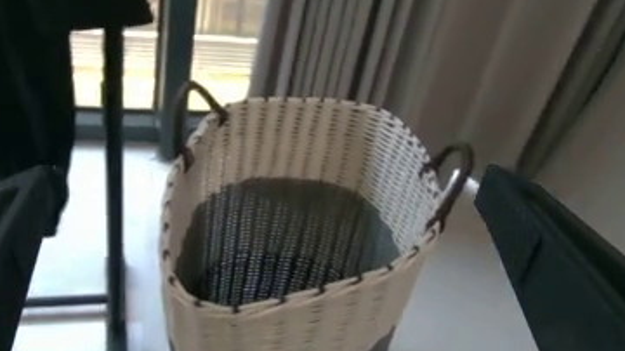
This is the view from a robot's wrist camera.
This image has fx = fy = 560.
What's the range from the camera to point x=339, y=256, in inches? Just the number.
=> 47.5
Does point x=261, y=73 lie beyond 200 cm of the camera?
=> No
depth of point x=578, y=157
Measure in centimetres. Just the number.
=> 173.6
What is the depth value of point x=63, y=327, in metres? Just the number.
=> 1.054
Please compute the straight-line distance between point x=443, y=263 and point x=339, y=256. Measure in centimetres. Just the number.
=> 50.8
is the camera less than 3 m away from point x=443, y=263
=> Yes
